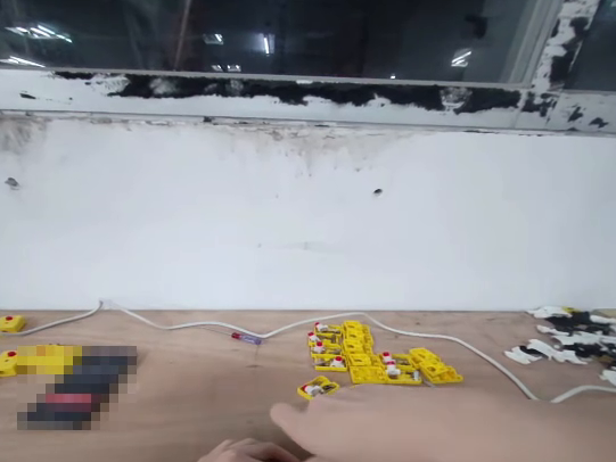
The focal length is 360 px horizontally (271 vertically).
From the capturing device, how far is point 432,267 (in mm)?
711

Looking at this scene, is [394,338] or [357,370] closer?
[357,370]

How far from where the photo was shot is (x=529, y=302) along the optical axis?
0.767 meters

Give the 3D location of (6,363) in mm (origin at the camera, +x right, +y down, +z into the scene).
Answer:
(-436, 248, 450)

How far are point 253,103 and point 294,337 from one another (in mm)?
480

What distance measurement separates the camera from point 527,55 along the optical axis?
653 millimetres

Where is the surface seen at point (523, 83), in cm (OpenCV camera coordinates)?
(31.7, -27.6, 64.2)

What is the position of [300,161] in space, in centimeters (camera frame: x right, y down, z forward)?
(-1.4, -13.2, 59.8)

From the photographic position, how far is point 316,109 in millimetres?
611

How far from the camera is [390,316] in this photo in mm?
675

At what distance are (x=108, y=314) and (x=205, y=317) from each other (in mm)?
186

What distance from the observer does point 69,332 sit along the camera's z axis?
0.567 m

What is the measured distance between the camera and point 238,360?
1.635 ft

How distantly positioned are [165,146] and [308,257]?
32.4 centimetres

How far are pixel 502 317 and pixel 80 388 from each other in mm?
749

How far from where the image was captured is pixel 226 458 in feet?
0.841

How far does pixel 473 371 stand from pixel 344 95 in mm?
575

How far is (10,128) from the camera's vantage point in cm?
53.5

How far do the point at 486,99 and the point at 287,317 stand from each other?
570 mm
